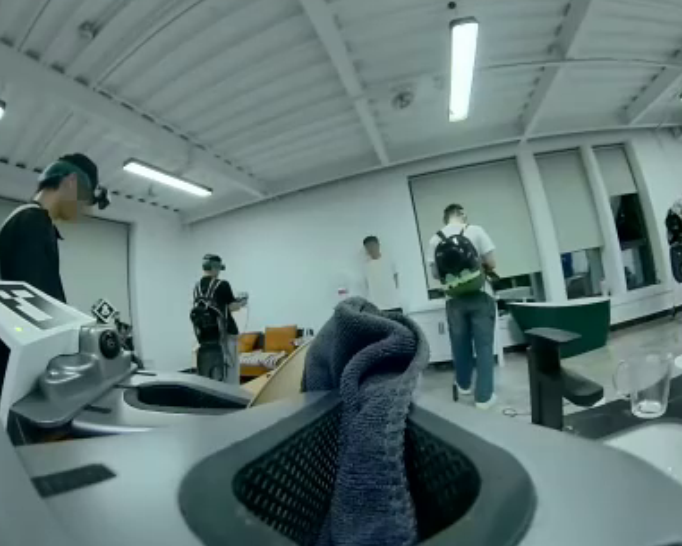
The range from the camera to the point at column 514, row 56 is 175 cm.
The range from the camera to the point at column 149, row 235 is 402 cm.
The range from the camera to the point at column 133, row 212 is 375 cm.
